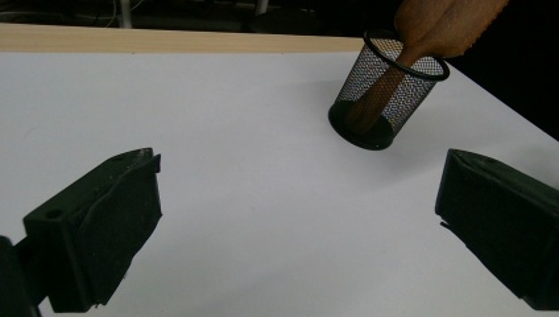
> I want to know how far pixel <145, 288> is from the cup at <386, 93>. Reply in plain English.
They're about 250 mm apart.
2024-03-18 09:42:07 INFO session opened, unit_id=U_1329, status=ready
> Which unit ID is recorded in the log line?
The unit ID in the log line is U_1329.
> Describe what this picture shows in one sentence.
Two dark gripper fingers reach over a white tabletop, where a black mesh cup holds a brown wooden utensil.
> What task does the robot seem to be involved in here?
Placing or removing a wooden utensil
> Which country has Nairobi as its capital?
Kenya
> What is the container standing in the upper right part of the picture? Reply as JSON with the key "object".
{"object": "black mesh cup"}
